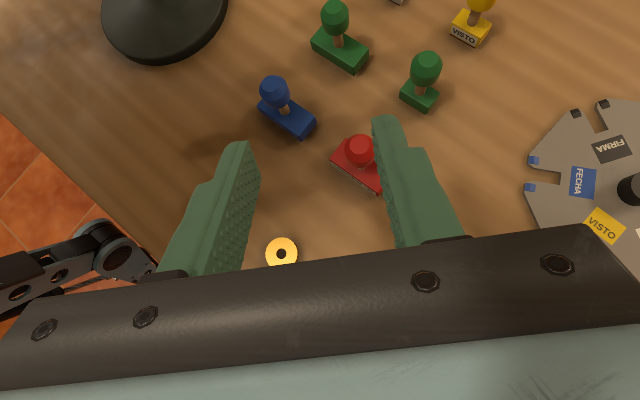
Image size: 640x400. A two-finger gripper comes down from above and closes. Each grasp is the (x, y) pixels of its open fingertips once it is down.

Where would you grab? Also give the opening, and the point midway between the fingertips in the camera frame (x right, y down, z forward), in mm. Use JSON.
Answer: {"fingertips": [[394, 78], [450, 88]], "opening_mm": 45, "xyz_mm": [83, -94, 288]}

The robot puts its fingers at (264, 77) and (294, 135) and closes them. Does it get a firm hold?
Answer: Yes

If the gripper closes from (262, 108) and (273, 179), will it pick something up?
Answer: No

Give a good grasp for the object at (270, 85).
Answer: [[251, 116], [312, 94]]

